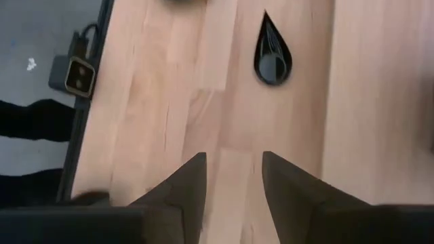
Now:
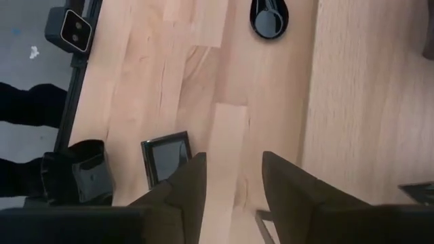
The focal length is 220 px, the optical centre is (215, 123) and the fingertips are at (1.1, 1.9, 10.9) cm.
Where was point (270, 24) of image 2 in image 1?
[273, 69]
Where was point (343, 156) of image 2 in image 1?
out of view
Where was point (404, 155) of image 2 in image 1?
out of view
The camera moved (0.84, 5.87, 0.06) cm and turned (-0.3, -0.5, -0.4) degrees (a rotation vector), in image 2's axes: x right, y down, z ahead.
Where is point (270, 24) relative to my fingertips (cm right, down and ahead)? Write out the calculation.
Same point in image 1: (273, 69)
Lens distortion: small
Corrected for the turn = (273, 69) rotated by (0.3, 0.5, 0.4) degrees = (276, 68)
Shift in y = 68 - 24 = 44 px
Pixels from centre = 68 - 123 = -55 px
Depth = (focal length · move down - pixels from centre · move ahead) / shift = (220 · 5.87 - (-55) · 0.06) / 44 = (1291.4 - (-3.3)) / 44 = 1294.7 / 44 = 29.4 cm
Right of the camera ≈ 7.5 cm
Down from the camera ≈ -13.3 cm
From the fingertips = (right, down, depth) - fingertips = (7.5, -13.3, 29.4) - (1.1, 1.9, 10.9) = (6.4, -15.2, 18.5) cm
If I closed now, would that point be between the fingertips? no
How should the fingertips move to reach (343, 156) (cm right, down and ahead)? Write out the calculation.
Same point in image 1: out of view, so can't triangulate
Estimated depth ≈ 12.5 cm
Right of the camera = (x - centre x) · depth / focal length = (343 - 215) · 12.5 / 220 = 7.3 cm
Down from the camera = (y - centre y) · depth / focal length = (156 - 123) · 12.5 / 220 = 1.9 cm
From the fingertips = (right, down, depth) - fingertips = (7.3, 1.9, 12.5) - (1.1, 1.9, 10.9) = (6.2, 0.0, 1.6) cm
If I closed now, would that point be between the fingertips? no
